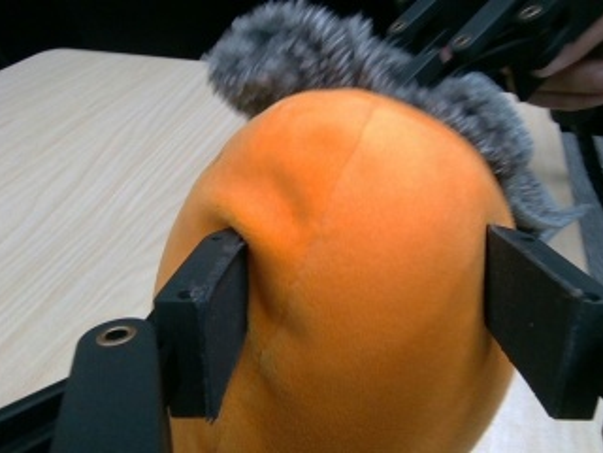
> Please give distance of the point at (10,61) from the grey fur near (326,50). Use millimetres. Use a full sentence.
The distance from the point at (10,61) to the grey fur near (326,50) is 1559 millimetres.
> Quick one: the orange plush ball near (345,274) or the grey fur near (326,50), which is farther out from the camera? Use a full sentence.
From the camera's viewpoint, the farther of the grey fur near (326,50) and the orange plush ball near (345,274) is the grey fur.
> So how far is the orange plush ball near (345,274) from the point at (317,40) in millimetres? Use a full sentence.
Measured in 3D, the distance from the orange plush ball near (345,274) to the point at (317,40) is 85 millimetres.
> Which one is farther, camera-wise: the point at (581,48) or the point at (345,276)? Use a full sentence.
For the point at (581,48) versus the point at (345,276), the deeper object is the point at (581,48).
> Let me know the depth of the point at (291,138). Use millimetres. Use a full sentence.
The point at (291,138) appears at a camera distance of 86 millimetres.
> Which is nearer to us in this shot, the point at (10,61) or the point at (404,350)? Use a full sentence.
Comparing the point at (10,61) with the point at (404,350), the nearer to the camera is the point at (404,350).
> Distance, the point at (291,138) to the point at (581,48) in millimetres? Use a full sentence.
The actual distance between the point at (291,138) and the point at (581,48) is close to 137 millimetres.
